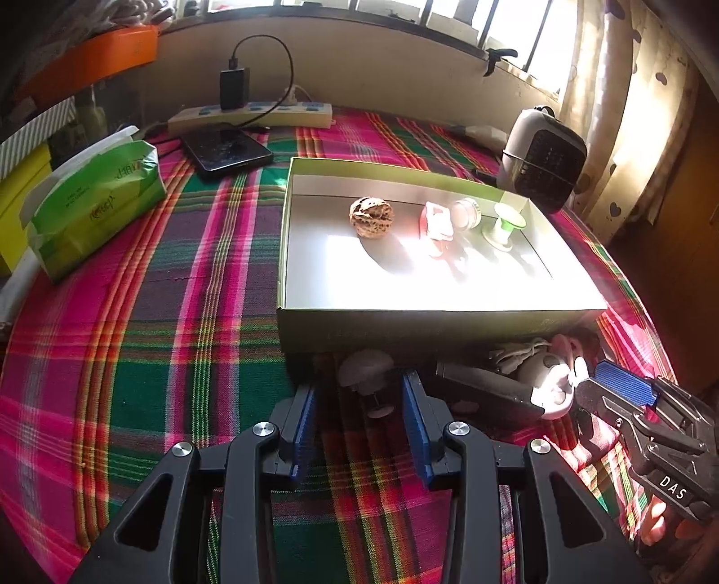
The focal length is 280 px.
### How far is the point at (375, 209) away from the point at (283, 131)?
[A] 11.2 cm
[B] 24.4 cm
[B]

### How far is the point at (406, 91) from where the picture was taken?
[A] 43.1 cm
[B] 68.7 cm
[A]

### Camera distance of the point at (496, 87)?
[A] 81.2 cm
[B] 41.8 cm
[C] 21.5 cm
[B]

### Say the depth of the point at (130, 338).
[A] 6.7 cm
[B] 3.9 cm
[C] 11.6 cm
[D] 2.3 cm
[C]

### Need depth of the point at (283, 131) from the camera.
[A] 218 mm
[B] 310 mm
[B]

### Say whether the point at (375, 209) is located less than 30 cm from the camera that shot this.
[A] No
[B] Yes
[B]

